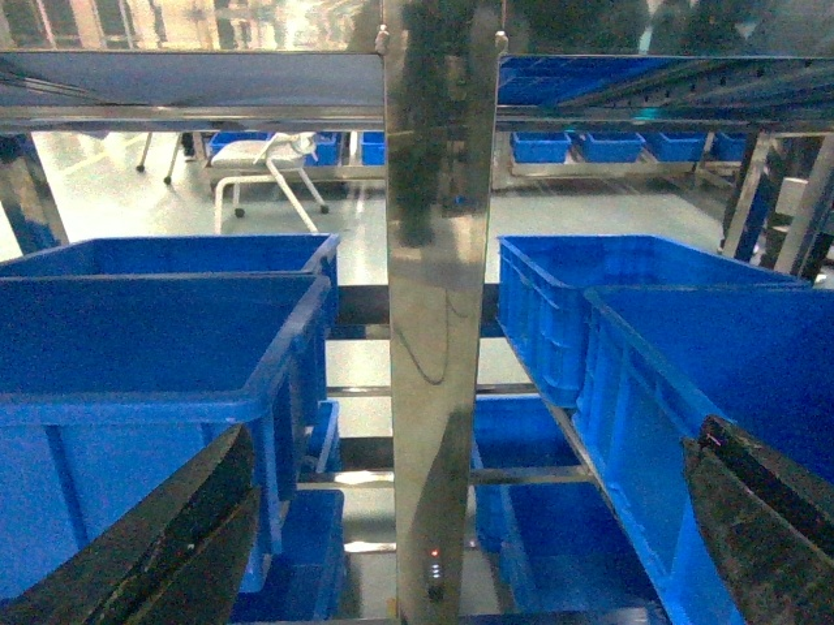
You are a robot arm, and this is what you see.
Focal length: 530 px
Query: How far do I need to slide sideways to line up with the stainless-steel rack seen at (407, 68)?
Result: Left by 0.014 meters
Query: In order to align with the blue tray seen at (82, 410), should the arm translate left or right?
A: right
B: left
Result: B: left
Query: What forward advance puts the fingertips level with the blue tray seen at (82, 410)?
A: 0.088 meters
B: 0.175 meters
C: 0.124 meters
D: 0.063 meters
Result: B: 0.175 meters
Query: gripper pushed 0.3 meters where it points... still short of the stainless-steel rack seen at (407, 68)?
A: No
B: Yes
Result: A: No
